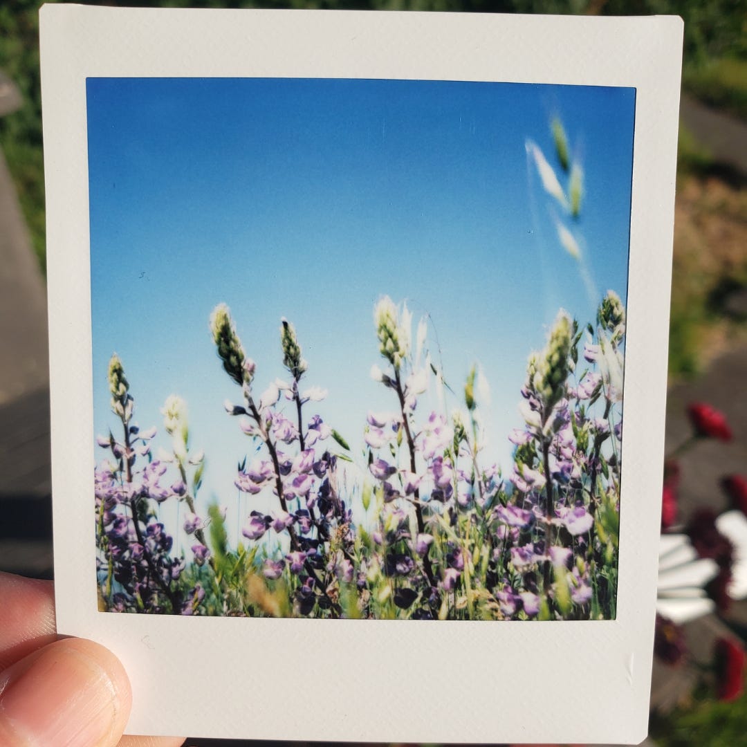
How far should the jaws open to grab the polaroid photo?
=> 7.2 cm wide.
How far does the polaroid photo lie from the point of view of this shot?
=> I'd estimate 11.6 cm.
